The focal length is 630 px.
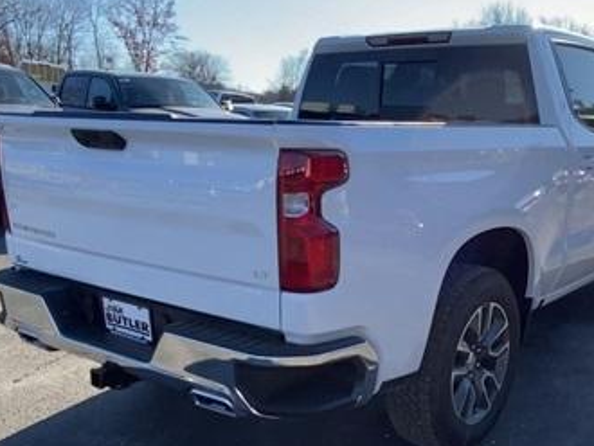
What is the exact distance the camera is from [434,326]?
2.78m

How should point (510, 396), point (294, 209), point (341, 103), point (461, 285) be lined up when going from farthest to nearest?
point (341, 103) → point (510, 396) → point (461, 285) → point (294, 209)

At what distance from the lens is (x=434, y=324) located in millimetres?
2785

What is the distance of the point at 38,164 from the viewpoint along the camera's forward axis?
3137mm

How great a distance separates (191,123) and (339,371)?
110 centimetres

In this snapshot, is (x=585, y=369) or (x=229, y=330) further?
(x=585, y=369)

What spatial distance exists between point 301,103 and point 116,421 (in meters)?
2.49

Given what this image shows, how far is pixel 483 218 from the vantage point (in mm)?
2895

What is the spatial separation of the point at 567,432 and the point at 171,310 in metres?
2.22

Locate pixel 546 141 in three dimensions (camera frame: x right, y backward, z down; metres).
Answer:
(1.36, -3.38, -0.45)

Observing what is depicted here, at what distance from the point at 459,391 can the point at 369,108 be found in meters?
2.06

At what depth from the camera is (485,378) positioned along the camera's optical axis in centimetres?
319

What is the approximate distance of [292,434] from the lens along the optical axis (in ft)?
11.1

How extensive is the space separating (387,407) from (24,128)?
2.18 metres

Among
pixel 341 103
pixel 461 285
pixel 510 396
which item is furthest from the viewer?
pixel 341 103

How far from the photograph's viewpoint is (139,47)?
188 feet

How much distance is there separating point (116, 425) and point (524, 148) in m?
2.64

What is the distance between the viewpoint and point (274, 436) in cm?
337

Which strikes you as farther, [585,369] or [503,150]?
[585,369]

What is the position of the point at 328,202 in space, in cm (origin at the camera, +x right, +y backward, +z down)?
(11, -221, -7)

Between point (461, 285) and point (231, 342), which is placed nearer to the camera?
point (231, 342)

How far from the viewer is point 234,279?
237 cm

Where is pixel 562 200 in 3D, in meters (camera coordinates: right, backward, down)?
(1.52, -3.55, -0.13)
